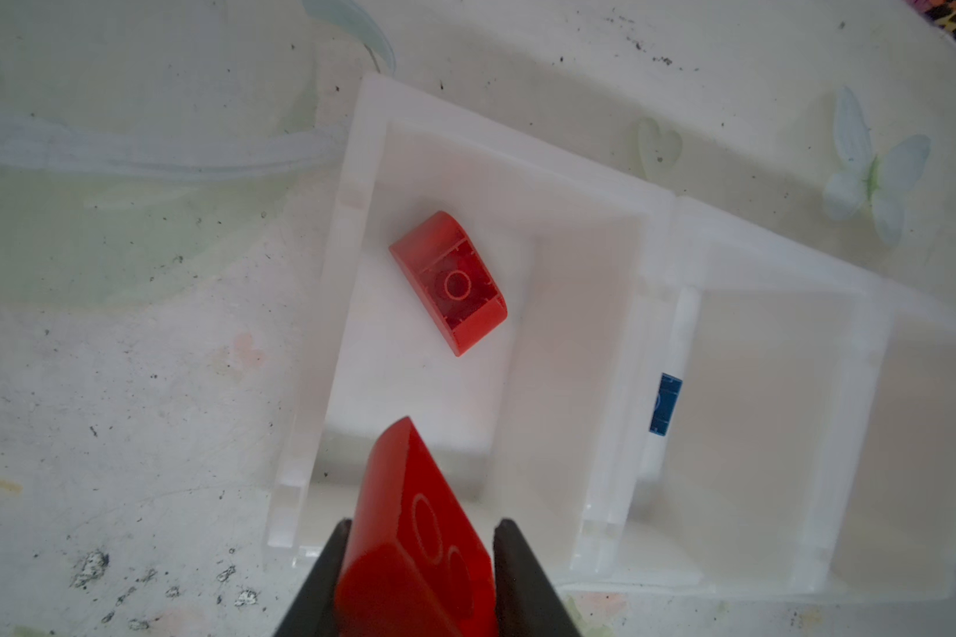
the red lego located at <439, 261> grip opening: 3.5cm
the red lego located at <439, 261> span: 5.9cm
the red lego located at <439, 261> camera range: 18.3cm
